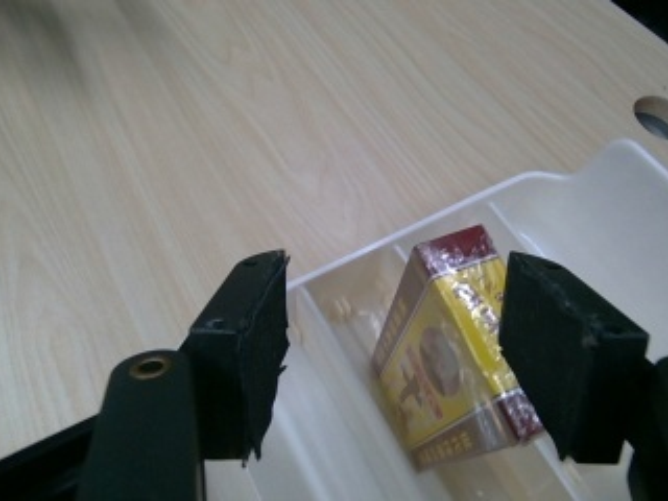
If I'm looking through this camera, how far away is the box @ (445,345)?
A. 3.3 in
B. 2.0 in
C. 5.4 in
C. 5.4 in
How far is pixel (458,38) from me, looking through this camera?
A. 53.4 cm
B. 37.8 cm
B. 37.8 cm
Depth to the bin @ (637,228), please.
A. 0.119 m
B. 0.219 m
B. 0.219 m
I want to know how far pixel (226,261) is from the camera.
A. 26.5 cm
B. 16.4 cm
A. 26.5 cm
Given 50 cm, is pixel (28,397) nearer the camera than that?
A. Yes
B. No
A. Yes
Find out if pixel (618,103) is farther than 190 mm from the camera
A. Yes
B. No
A. Yes
